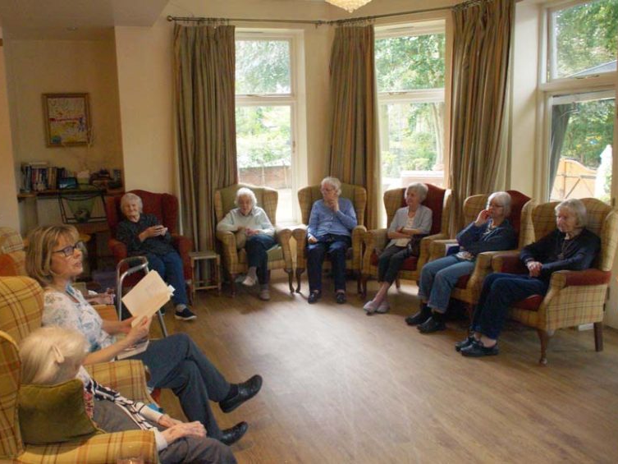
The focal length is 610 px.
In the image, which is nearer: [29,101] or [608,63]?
[608,63]

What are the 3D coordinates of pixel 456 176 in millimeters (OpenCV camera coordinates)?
(1320, -498, 5413)

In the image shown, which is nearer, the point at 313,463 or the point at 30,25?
the point at 313,463

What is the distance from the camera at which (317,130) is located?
6211mm

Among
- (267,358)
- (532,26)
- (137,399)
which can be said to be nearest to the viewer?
(137,399)

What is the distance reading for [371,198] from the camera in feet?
19.7

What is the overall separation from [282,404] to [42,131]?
434 cm

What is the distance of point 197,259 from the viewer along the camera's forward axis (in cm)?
563

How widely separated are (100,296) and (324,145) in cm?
352

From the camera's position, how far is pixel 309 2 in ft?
19.7

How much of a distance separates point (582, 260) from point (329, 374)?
5.66ft

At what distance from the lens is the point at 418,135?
607cm

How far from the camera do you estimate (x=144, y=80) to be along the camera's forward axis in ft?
18.6

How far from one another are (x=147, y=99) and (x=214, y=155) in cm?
81

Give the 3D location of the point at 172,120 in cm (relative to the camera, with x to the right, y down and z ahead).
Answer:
(-129, -106, 576)

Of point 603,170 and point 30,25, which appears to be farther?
point 30,25

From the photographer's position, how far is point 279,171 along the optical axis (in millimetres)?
6407

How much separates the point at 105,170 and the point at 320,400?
4042mm

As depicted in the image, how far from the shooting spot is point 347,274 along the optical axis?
6065 millimetres

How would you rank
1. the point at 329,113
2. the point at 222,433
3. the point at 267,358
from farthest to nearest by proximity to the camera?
the point at 329,113 > the point at 267,358 > the point at 222,433

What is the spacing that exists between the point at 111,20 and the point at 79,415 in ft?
14.7

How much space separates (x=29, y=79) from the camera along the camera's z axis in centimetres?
612

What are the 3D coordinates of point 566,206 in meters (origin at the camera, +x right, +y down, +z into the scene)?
(1.64, -0.16, 3.85)
